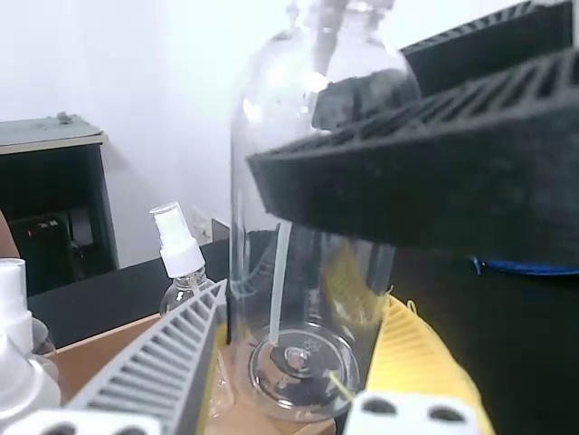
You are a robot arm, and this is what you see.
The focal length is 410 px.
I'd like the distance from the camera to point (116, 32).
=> Approximately 1.783 metres.
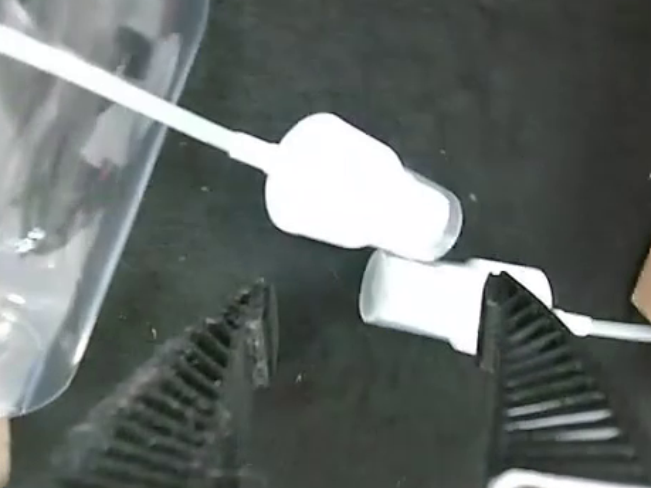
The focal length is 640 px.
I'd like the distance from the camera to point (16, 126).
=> Approximately 0.130 metres.
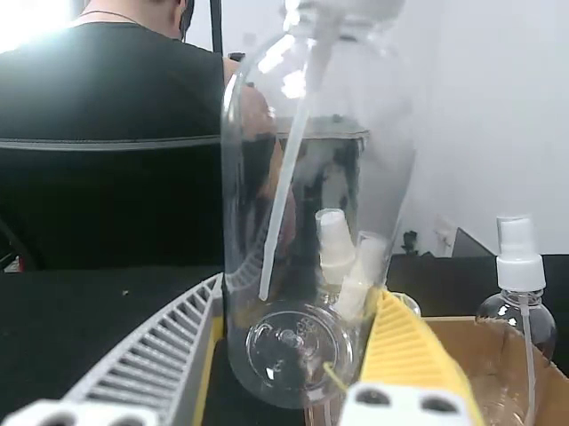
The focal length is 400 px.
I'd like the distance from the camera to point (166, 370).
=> Approximately 0.086 metres.
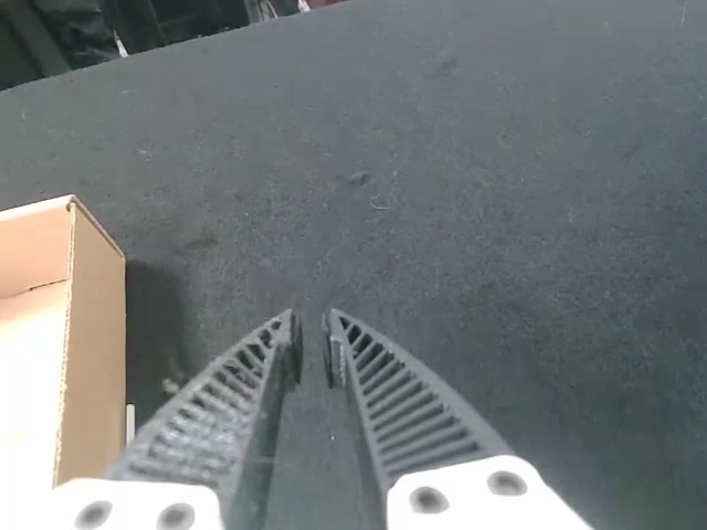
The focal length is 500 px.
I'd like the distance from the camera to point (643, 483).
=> Approximately 0.182 metres.
